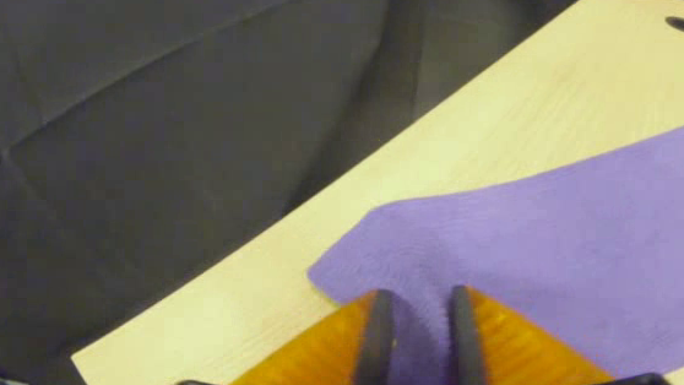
distant one of the point at (235,283), the purple sleeve located at (615,247):
The point at (235,283)
which nearer the pale wooden table located at (566,63) vs the point at (419,185):
The point at (419,185)
Euclidean distance the point at (660,49) to the purple sleeve located at (615,247):
322 millimetres
camera range to the point at (379,158):
243 millimetres
